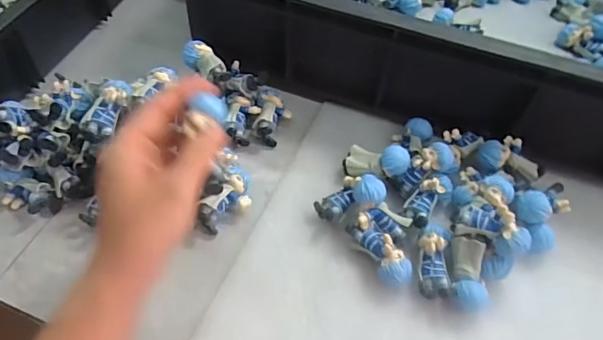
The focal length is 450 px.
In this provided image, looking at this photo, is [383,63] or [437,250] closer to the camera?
[437,250]

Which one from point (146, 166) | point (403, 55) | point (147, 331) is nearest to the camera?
point (146, 166)

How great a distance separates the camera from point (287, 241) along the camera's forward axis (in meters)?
0.392

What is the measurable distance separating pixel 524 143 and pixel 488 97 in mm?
57

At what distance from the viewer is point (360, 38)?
426 mm

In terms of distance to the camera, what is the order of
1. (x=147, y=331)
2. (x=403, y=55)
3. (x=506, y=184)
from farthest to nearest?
1. (x=403, y=55)
2. (x=506, y=184)
3. (x=147, y=331)

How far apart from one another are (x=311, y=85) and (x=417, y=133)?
0.127 m

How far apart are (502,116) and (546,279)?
15.2 centimetres

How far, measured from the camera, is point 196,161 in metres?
0.263

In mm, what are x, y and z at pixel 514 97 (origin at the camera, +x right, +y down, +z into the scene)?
(196, -67, 412)

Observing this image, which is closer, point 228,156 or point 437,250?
point 437,250

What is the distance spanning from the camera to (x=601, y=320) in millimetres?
368

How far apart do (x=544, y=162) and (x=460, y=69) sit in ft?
0.406

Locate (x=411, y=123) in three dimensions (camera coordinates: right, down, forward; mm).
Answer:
(112, -48, 454)

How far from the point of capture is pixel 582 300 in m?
0.380

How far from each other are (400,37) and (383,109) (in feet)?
0.292

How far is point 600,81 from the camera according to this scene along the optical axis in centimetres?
38.0

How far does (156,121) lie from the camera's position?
0.276 meters

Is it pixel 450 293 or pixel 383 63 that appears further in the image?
pixel 383 63

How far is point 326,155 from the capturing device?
0.446 metres

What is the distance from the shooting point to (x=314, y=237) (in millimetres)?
395

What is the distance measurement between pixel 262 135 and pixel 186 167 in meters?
0.199

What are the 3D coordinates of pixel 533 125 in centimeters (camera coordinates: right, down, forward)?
(21.6, -4.1, 41.6)
